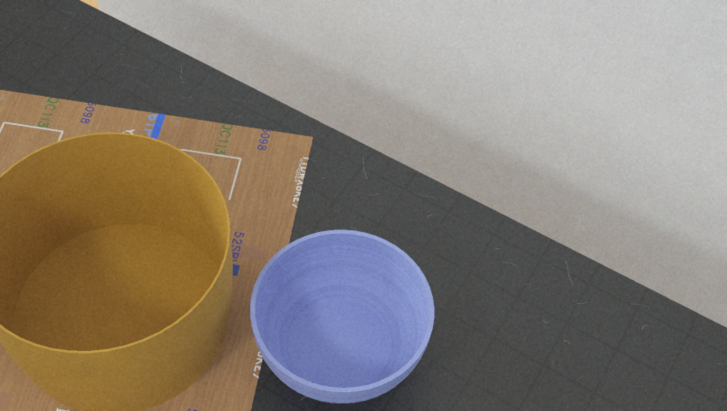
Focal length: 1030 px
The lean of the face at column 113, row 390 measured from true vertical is 4°.
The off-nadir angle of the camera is 34°.
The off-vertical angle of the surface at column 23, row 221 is 3°.
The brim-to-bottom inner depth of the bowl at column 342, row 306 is 6.5 cm.
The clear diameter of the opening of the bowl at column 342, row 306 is 14.3 cm.
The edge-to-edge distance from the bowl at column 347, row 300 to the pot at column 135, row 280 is 1.8 cm.
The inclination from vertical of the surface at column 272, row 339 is 33°.
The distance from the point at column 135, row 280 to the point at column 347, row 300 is 19.1 cm.
